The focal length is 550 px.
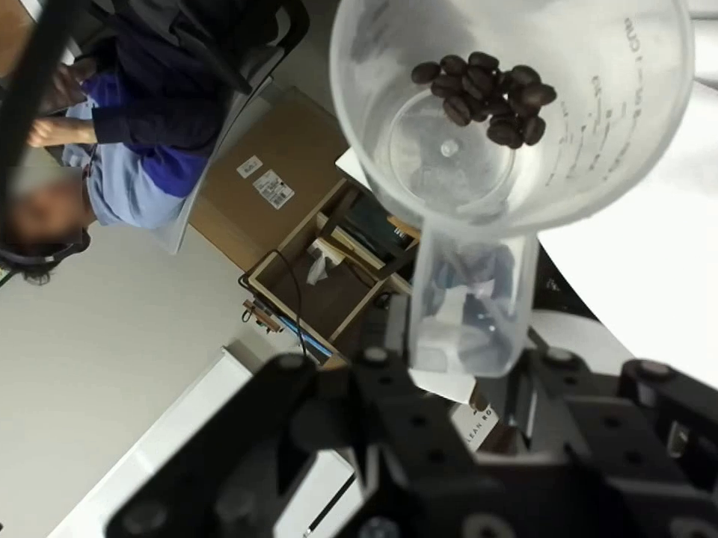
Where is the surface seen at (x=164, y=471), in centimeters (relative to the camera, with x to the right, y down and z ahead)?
(-3.2, 3.4, 9.0)

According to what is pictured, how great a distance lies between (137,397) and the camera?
2.10 m

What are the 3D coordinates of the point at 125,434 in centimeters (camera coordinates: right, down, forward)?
(-89.3, 63.3, 205.9)

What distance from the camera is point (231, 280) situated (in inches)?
90.34

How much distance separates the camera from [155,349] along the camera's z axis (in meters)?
2.16

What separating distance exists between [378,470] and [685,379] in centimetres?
7.2

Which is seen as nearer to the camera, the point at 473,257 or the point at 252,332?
the point at 473,257

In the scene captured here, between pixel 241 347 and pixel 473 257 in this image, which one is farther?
pixel 241 347

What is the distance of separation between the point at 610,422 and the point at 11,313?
2.44 m

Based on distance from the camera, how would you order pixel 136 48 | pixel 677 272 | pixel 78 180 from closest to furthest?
pixel 677 272 < pixel 136 48 < pixel 78 180

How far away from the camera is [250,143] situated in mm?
2294

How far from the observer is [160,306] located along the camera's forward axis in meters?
2.21

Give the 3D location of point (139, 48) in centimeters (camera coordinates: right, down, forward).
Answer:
(-47.3, -47.6, 116.2)

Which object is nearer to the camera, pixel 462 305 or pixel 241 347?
pixel 462 305

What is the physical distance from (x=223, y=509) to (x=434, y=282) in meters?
0.08

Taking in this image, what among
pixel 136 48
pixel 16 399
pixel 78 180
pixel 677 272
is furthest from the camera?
pixel 16 399

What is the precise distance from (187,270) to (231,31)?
4.144 feet

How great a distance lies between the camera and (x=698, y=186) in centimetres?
29.7

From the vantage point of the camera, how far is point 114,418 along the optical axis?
2.07m

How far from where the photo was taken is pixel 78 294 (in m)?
2.16

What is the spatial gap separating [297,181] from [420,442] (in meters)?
2.21

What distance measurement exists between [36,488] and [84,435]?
0.24 meters

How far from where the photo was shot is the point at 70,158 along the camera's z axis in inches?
54.93
